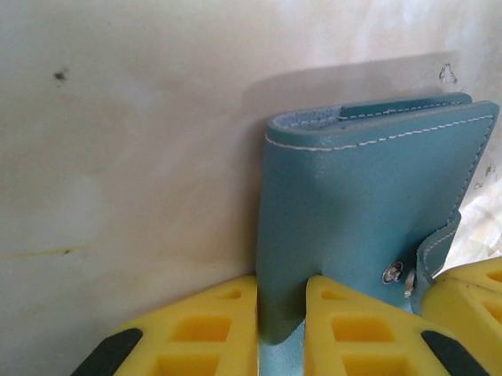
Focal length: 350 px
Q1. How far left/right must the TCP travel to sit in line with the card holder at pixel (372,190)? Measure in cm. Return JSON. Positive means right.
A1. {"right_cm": 2.2}

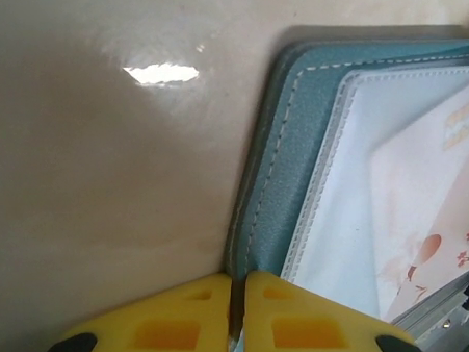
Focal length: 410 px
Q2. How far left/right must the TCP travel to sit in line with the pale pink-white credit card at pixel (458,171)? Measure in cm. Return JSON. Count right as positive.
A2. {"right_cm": 5.9}

